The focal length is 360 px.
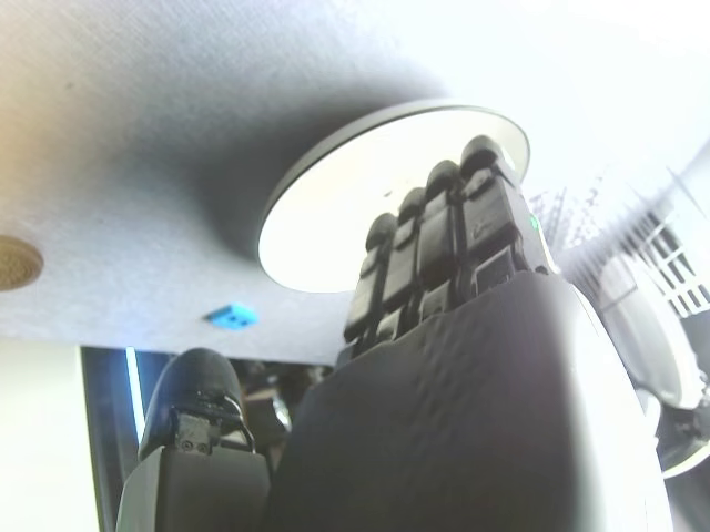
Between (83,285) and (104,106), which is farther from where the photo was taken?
(83,285)

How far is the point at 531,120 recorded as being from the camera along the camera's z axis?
0.805 feet

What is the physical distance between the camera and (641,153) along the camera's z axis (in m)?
0.365

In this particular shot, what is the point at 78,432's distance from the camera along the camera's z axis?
17.87 inches

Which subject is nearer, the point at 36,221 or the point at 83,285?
the point at 36,221

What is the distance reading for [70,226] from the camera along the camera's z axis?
0.178 m

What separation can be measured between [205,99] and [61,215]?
9.4 cm

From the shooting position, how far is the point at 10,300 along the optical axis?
0.684 ft

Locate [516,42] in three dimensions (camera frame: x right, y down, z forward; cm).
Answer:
(6.9, -12.1, 18.2)

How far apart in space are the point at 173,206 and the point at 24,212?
0.061 m

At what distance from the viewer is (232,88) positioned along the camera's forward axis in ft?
0.486

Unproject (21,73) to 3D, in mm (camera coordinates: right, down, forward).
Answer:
(-117, -68, 114)

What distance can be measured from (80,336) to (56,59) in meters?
0.229

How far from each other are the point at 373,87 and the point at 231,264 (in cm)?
16.1

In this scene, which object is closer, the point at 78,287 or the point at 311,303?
the point at 78,287

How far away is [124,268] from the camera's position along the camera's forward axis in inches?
8.84

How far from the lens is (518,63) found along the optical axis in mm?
196

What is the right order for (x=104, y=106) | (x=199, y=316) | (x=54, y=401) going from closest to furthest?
(x=104, y=106) < (x=199, y=316) < (x=54, y=401)

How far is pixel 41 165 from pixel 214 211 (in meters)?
0.078

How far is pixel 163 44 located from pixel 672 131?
42.8 cm

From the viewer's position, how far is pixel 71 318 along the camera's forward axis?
0.819 ft

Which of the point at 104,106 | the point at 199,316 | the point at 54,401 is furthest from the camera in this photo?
the point at 54,401

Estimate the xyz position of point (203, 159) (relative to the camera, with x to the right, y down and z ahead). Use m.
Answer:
(-0.084, -0.059, 0.174)
